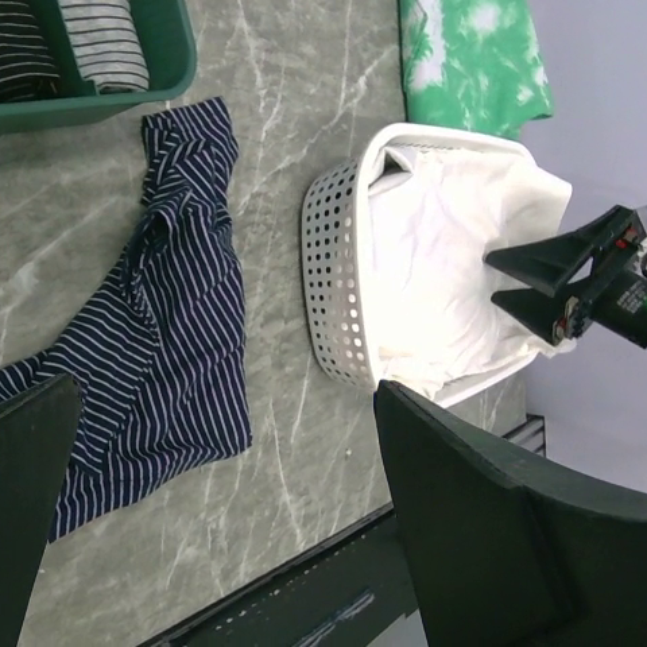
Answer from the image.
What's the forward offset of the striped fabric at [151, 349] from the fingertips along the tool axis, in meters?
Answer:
0.128
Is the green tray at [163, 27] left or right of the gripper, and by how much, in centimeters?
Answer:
left: 4.4
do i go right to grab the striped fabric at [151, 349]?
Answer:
no
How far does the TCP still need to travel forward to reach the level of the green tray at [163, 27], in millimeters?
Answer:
233
